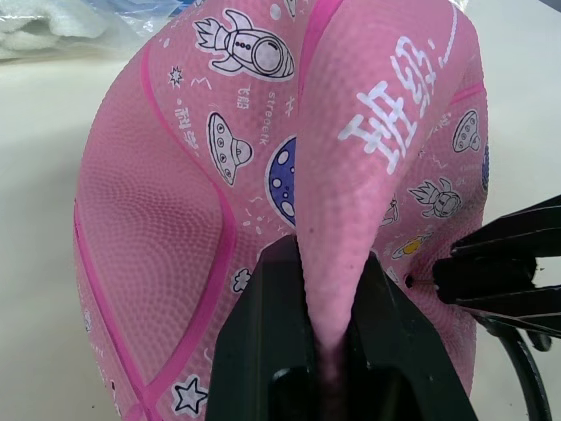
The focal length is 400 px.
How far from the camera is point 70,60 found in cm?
29.5

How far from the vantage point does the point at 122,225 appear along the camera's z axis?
12.2 centimetres

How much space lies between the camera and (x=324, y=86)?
6.7 cm

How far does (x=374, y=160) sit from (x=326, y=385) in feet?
0.118

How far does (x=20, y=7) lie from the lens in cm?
25.9

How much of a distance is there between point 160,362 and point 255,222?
0.044m

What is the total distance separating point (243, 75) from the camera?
10.1 cm

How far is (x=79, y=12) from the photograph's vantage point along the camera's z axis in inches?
11.09

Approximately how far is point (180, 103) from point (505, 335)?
5.03 inches

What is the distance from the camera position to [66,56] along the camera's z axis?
29.3 cm

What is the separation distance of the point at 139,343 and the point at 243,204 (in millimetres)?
47

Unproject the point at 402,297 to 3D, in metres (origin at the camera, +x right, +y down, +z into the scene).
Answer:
(0.021, 0.015, 0.067)

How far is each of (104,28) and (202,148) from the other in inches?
9.94

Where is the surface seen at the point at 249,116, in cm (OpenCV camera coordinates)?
(-0.8, -2.5, 10.4)

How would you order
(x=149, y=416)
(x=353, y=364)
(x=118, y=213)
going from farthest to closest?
(x=118, y=213) → (x=149, y=416) → (x=353, y=364)

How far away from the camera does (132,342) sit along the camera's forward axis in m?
0.106

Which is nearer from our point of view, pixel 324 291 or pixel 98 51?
pixel 324 291

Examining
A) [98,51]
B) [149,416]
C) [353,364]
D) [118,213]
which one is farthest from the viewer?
[98,51]

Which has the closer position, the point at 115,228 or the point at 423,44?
the point at 423,44

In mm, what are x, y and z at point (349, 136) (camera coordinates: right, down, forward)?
(11, -12, 62)

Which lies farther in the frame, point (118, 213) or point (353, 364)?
point (118, 213)

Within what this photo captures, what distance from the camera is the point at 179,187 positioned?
4.80 inches

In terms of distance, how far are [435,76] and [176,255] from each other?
3.13 inches
